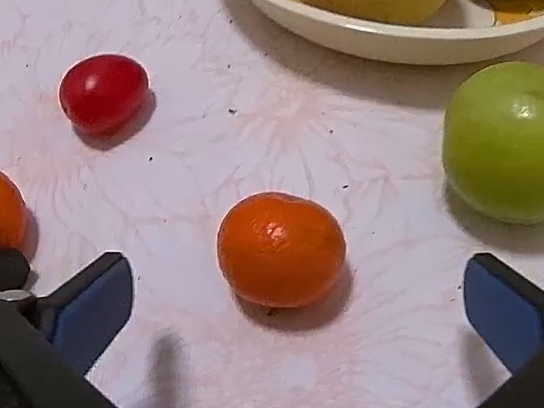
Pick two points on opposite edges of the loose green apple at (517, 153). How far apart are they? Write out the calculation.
True size ≈ 5.3 cm
Edge pixels: (503, 62), (529, 225)
Size in pixels = √((529 - 503)² + (225 - 62)²) = 165 px
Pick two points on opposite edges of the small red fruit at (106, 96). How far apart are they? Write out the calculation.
True size ≈ 3.5 cm
Edge pixels: (63, 112), (149, 81)
Size in pixels = √((149 - 63)² + (112 - 81)²) = 91 px
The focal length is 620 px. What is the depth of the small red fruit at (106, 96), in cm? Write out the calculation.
Distance from the camera = focal length × true size / size in pixels = 620 × 3.5 / 91 = 23.8 cm
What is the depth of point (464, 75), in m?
0.252
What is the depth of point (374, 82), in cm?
25.2
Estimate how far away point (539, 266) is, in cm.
19.2
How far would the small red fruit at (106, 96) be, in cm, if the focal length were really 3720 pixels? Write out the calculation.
Distance from the camera = focal length × true size / size in pixels = 3720 × 3.5 / 91 = 143.1 cm
